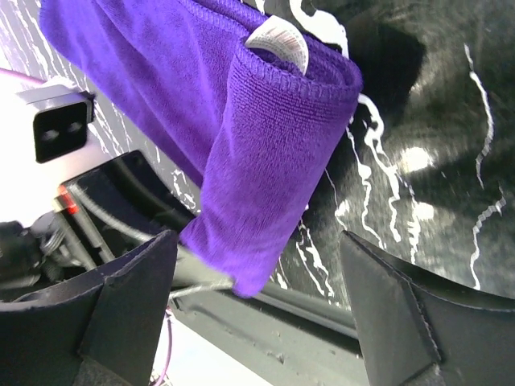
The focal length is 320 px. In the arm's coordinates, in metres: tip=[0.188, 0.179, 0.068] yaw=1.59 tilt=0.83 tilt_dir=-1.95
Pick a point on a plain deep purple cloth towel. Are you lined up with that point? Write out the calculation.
Plain deep purple cloth towel: at (251, 128)
Spot straight below the gripper: (285, 219)
Error right in the picture ≈ -0.012 m
Error up in the picture ≈ 0.048 m
Picture right, in the arm's axes = (cos(yaw), sin(yaw)) = (cos(1.59), sin(1.59)) = (-0.019, 1.000)
Picture up, in the arm's axes = (-sin(yaw), cos(yaw)) = (-1.000, -0.019)
Move = error right × picture right + error up × picture up = -0.012 × (-0.019, 1.000) + 0.048 × (-1.000, -0.019) = (-0.048, -0.013) m
Target = tip + move = (0.188, 0.179) + (-0.048, -0.013) = (0.140, 0.166) m
Length of the move = √((-0.048)² + (-0.013)²) = 0.050 m
Lined up (within 0.02 m)? 0.050 ≥ 0.02, so no
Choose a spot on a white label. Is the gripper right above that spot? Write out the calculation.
White label: at (278, 36)
Spot straight below the gripper: (285, 219)
Error right in the picture ≈ -0.020 m
Error up in the picture ≈ 0.081 m
Picture right, in the arm's axes = (cos(yaw), sin(yaw)) = (cos(1.59), sin(1.59)) = (-0.019, 1.000)
Picture up, in the arm's axes = (-sin(yaw), cos(yaw)) = (-1.000, -0.019)
Move = error right × picture right + error up × picture up = -0.020 × (-0.019, 1.000) + 0.081 × (-1.000, -0.019) = (-0.081, -0.022) m
Target = tip + move = (0.188, 0.179) + (-0.081, -0.022) = (0.107, 0.157) m
Length of the move = √((-0.081)² + (-0.022)²) = 0.084 m
Lined up (within 0.02 m)? 0.084 ≥ 0.02, so no
